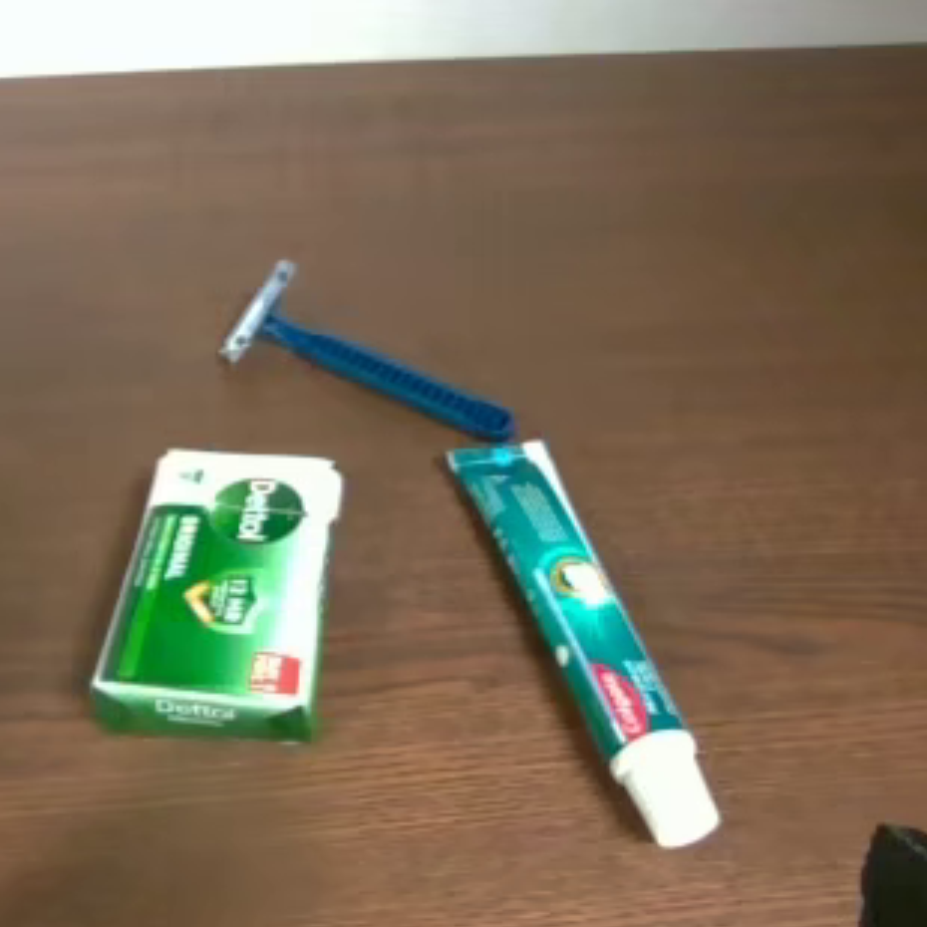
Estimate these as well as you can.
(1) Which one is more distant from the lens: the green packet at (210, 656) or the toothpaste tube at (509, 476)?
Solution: the toothpaste tube
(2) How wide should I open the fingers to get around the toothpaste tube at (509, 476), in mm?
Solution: approx. 23 mm
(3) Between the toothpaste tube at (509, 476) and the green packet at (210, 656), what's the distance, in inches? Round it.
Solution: approx. 5 in
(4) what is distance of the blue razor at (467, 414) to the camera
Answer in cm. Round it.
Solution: approx. 34 cm
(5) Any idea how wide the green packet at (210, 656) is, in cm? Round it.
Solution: approx. 5 cm
